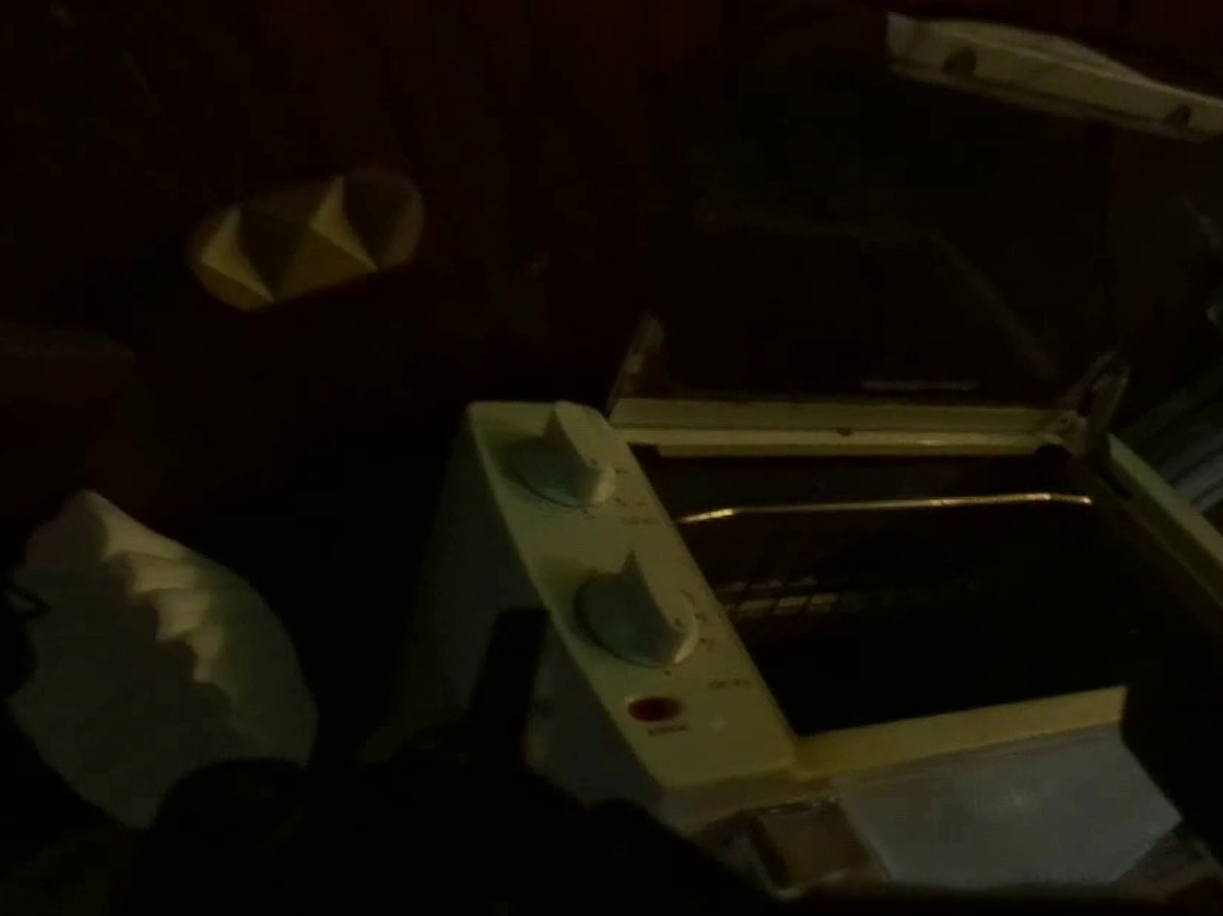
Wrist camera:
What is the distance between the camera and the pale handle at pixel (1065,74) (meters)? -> I'd estimate 0.384 m.
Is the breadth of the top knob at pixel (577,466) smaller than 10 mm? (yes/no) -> No.
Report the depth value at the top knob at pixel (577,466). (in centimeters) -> About 38.6 cm.
